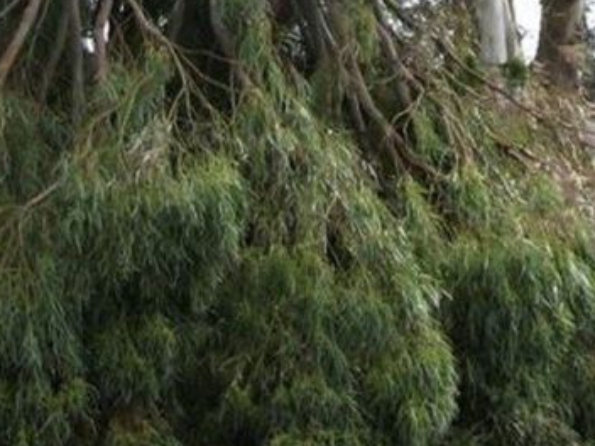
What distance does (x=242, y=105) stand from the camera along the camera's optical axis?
13.5 m

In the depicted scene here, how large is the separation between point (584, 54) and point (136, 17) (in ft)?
44.0

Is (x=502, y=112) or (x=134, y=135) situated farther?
(x=502, y=112)

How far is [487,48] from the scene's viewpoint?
20.9 meters

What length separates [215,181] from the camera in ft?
41.3

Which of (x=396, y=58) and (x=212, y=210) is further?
(x=396, y=58)

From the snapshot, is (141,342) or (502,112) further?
(502,112)

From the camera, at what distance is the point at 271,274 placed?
12768 mm

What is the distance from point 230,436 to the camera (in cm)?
1299

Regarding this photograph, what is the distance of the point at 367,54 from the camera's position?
14.7 m

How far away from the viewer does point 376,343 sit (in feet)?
41.7

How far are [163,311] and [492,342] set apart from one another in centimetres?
218

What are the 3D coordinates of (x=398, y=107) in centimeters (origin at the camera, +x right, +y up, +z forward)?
(72, 83, 1479)

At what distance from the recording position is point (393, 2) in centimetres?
1543

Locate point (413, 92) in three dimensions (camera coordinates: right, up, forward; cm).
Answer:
(83, 94, 1488)

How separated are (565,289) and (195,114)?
2.68 metres

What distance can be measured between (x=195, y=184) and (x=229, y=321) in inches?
37.1

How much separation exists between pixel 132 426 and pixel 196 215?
1400 millimetres

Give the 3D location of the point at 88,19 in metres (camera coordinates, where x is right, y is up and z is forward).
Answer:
(-1.43, 1.40, 14.37)

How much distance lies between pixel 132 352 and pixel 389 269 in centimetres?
168

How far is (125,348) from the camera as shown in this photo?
12.7 meters
